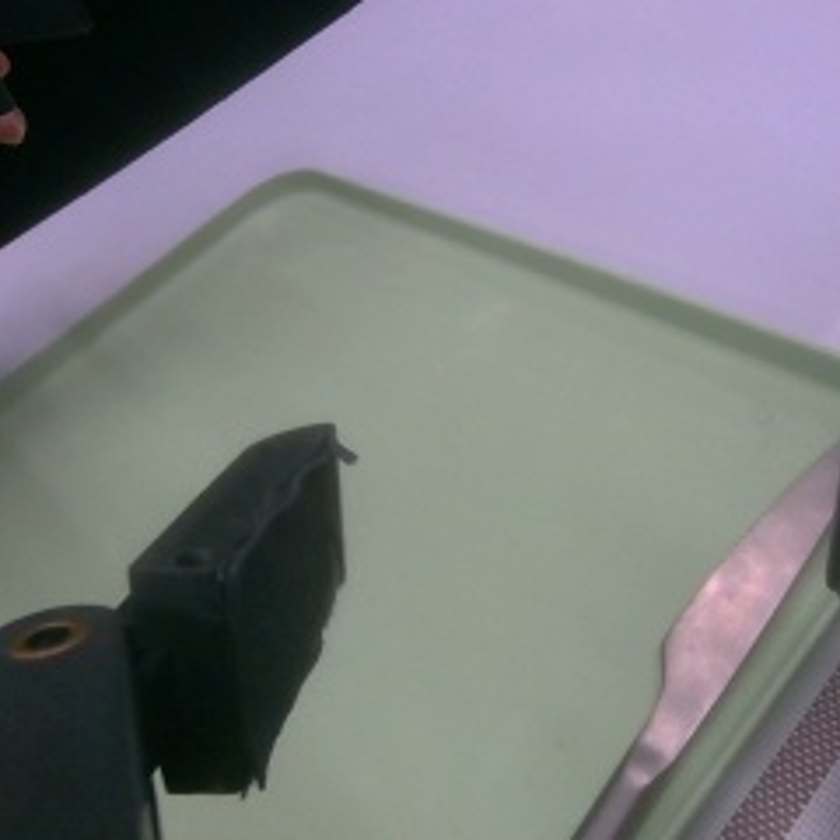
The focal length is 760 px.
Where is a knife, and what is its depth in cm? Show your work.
Location: (722, 621)
Edge pixels: (676, 619), (741, 661)
Size in the image = √((741 − 676)² + (661 − 619)²) = 77 px
Actual size ≈ 2.0 cm
Distance = focal length × actual size ÷ size in the image = 760 × 2.0 ÷ 77 = 19.7 cm
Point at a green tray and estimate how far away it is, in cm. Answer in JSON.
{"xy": [582, 425], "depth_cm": 26.3}
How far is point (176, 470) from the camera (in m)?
0.311
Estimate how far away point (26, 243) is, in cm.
49.1
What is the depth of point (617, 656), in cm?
21.0
